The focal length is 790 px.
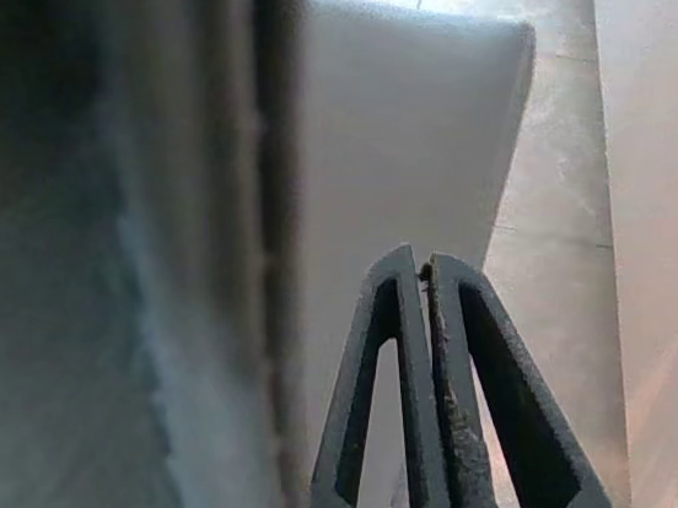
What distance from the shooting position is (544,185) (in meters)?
1.256

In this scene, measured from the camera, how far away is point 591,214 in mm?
1206

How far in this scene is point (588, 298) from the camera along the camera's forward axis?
1.085 m

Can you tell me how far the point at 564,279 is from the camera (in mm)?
1113
